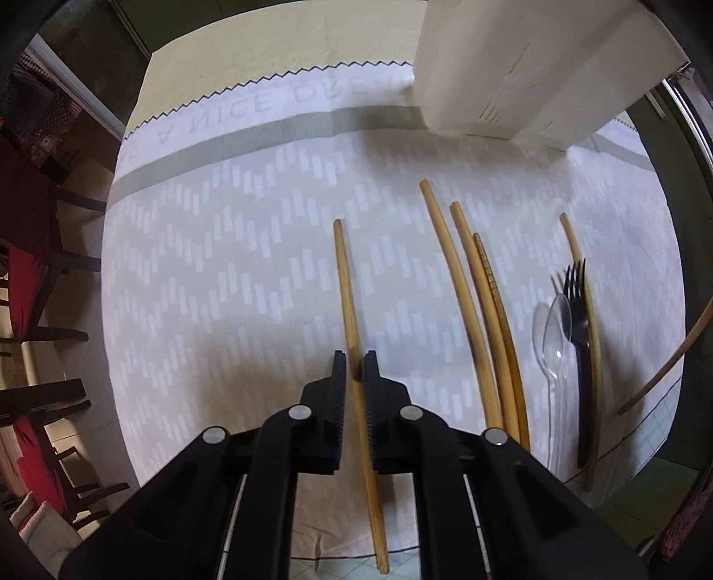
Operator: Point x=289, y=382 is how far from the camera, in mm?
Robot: 133 mm
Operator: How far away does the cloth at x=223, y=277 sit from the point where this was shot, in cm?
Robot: 13.7 cm
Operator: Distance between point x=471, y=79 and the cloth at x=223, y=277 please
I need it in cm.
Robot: 16.6 cm
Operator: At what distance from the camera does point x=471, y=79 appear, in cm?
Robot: 9.4 cm
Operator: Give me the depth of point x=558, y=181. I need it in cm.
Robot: 14.8 cm
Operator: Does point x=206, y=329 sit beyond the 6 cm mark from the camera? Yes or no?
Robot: yes
